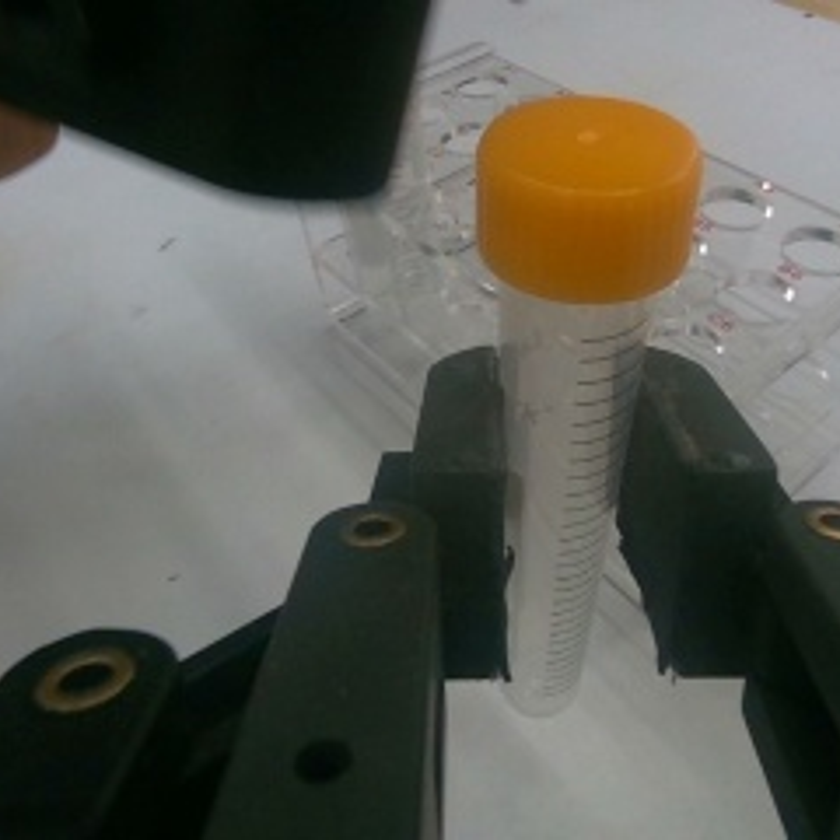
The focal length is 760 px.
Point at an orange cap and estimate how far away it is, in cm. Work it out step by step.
Pixel: (589, 194)
Endpoints: (477, 199), (698, 199)
Apparent size = 698 - 477 = 221 px
Actual size: about 1.9 cm
Depth = focal length * actual size / apparent size = 760 * 1.9 / 221 = 6.5 cm
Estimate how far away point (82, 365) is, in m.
0.262
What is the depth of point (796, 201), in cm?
18.6
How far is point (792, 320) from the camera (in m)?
0.157
